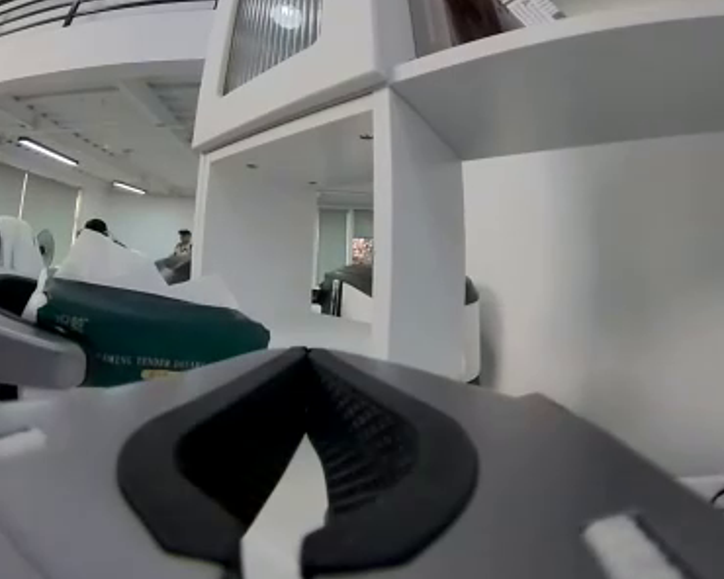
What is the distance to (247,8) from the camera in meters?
0.268

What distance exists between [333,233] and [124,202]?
420.7cm

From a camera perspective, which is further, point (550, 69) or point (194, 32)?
point (194, 32)

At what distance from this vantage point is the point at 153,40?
1.204 metres

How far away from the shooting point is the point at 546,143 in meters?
0.301

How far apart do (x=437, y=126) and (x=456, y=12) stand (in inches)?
5.60

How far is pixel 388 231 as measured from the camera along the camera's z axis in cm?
20.6

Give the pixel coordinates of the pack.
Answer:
[147, 329]

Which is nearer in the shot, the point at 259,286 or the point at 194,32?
the point at 259,286

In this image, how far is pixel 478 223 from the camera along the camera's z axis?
1247 mm

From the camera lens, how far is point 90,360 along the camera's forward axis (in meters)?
0.118

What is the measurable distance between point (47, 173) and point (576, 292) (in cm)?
656.8

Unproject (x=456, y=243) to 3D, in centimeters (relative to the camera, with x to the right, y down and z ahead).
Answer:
(10.9, -4.9, 33.7)

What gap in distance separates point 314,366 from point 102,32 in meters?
2.774

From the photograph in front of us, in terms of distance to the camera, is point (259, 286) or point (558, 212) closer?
point (259, 286)

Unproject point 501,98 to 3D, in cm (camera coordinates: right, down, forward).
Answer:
(12.4, -15.0, 20.7)

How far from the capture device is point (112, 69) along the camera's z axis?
49.02 inches

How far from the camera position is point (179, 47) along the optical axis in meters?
1.259
